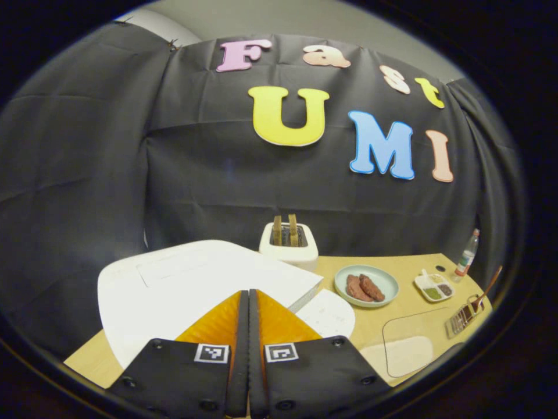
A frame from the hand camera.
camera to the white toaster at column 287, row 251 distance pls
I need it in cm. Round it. Around 39 cm
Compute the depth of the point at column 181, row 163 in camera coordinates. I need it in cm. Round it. Around 72 cm
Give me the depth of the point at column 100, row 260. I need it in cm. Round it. Around 48 cm
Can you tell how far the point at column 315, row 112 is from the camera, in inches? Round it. Around 26 in
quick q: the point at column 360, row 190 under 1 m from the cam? Yes
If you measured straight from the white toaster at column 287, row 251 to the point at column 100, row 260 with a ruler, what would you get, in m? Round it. Around 0.77 m
